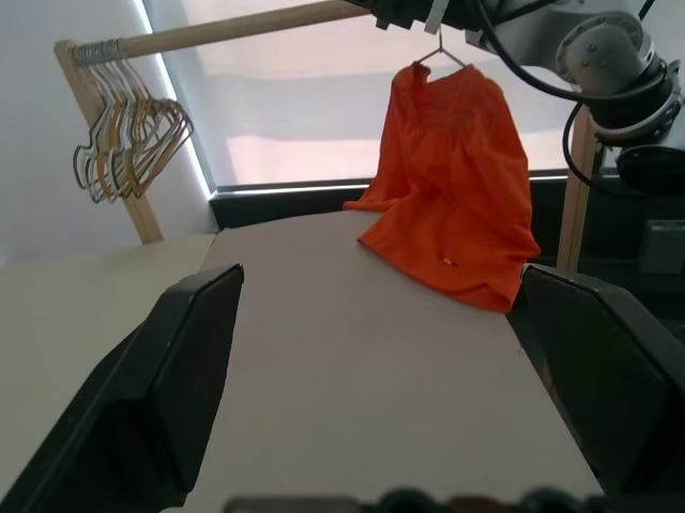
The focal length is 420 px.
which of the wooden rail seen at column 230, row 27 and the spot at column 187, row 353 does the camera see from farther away The wooden rail seen at column 230, row 27.
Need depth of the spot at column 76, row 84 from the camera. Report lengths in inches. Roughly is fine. Approximately 26 inches.
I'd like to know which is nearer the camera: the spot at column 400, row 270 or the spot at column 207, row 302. The spot at column 207, row 302.
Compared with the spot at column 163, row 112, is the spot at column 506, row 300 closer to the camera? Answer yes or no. Yes.
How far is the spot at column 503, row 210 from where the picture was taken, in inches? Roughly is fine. Approximately 21 inches.
